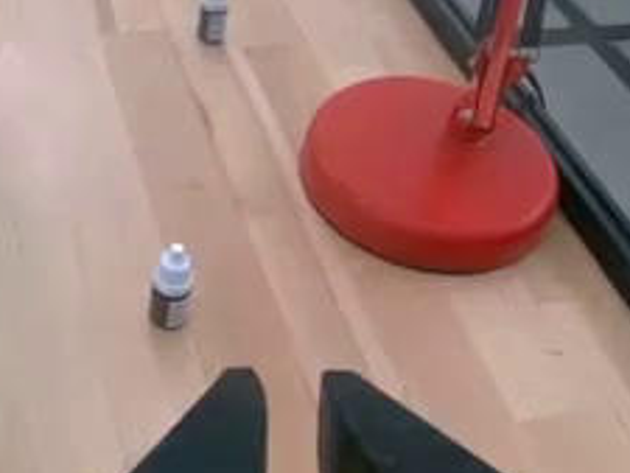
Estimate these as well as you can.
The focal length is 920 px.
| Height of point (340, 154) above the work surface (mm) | 26 |
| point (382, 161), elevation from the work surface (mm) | 27 |
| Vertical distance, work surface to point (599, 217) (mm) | 17 |
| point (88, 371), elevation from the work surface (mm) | 0 |
